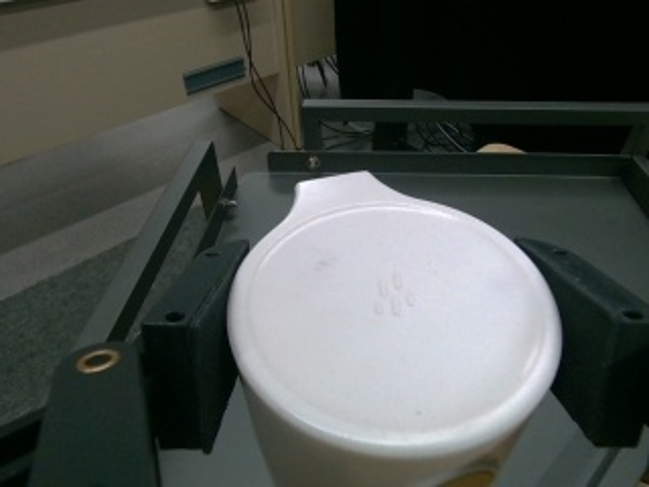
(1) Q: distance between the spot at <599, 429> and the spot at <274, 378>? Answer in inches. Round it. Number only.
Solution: 2
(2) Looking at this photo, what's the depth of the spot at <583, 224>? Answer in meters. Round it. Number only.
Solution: 0.30
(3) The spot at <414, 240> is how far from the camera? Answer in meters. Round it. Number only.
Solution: 0.09
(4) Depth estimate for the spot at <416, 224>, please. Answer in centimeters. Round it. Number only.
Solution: 9
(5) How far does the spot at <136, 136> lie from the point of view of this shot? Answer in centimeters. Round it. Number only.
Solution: 236
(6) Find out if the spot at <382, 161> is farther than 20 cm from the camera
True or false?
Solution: True.
